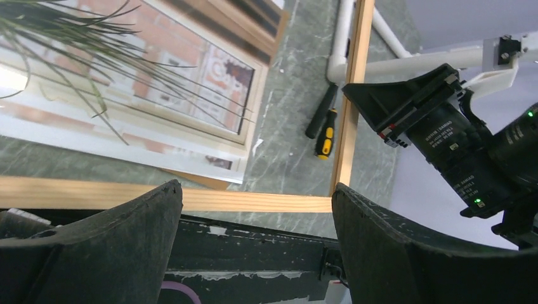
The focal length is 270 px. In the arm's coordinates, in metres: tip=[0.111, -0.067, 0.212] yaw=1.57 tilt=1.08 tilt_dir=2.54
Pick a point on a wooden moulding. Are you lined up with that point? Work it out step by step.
Wooden moulding: at (26, 192)
Where the gripper would land if it went straight down: (122, 158)
Offset right in the image: about -0.084 m
Offset up in the image: about -0.014 m
Image right, in the arm's axes = (cos(yaw), sin(yaw)) = (cos(1.57), sin(1.57)) = (0.001, 1.000)
Image up, in the arm's axes = (-sin(yaw), cos(yaw)) = (-1.000, 0.001)
Move = offset right * image right + offset up * image up = -0.084 * (0.001, 1.000) + (-0.014) * (-1.000, 0.001) = (0.014, -0.084) m
Target = tip + move = (0.111, -0.067) + (0.014, -0.084) = (0.125, -0.151) m
Distance to move = sqrt(0.014^2 + (-0.084)^2) = 0.085 m
Lined up (within 0.02 m)? 0.085 >= 0.02, so no
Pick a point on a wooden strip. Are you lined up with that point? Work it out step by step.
Wooden strip: at (361, 26)
Where the gripper would land if it went straight down: (122, 158)
Offset right in the image: about 0.249 m
Offset up in the image: about 0.170 m
Image right, in the arm's axes = (cos(yaw), sin(yaw)) = (cos(1.57), sin(1.57)) = (0.001, 1.000)
Image up, in the arm's axes = (-sin(yaw), cos(yaw)) = (-1.000, 0.001)
Move = offset right * image right + offset up * image up = 0.249 * (0.001, 1.000) + 0.170 * (-1.000, 0.001) = (-0.170, 0.249) m
Target = tip + move = (0.111, -0.067) + (-0.170, 0.249) = (-0.059, 0.182) m
Distance to move = sqrt((-0.170)^2 + 0.249^2) = 0.301 m
Lined up (within 0.02 m)? 0.301 >= 0.02, so no
